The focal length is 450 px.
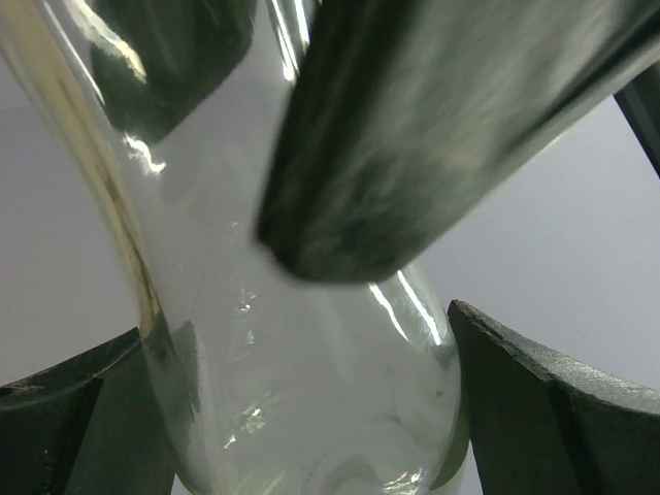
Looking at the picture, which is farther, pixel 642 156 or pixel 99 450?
pixel 642 156

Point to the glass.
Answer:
[296,392]

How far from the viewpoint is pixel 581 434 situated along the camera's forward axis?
0.08 metres

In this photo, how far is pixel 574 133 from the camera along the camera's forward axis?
2.519 feet

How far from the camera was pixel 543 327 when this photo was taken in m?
0.66

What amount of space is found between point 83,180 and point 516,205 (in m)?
0.69

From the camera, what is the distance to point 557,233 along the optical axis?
0.71 metres

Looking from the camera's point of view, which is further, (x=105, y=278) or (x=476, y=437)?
(x=105, y=278)

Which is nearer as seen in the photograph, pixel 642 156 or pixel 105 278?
pixel 105 278

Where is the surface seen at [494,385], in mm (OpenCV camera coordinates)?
(43, 36, 116)

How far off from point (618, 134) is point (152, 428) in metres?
0.90

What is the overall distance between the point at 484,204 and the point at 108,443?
0.71m

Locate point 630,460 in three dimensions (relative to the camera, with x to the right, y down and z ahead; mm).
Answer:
(48, 34, 71)

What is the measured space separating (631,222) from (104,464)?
0.85 m

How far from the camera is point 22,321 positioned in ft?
2.05

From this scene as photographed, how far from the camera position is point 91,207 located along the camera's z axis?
68.9 cm

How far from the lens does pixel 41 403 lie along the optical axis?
6.8 cm

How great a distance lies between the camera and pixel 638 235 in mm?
725
